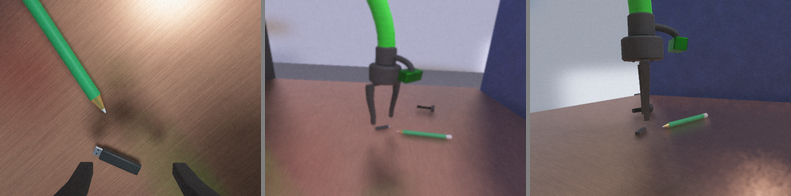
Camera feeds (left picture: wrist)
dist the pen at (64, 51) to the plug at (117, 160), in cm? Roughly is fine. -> About 10 cm.
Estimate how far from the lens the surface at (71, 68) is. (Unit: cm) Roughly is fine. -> About 14 cm.
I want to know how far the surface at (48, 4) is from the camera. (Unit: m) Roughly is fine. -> About 0.14 m.
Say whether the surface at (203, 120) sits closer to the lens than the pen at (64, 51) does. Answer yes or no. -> No.
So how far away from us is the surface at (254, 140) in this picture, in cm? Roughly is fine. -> About 17 cm.
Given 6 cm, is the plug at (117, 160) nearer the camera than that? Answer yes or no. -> No.
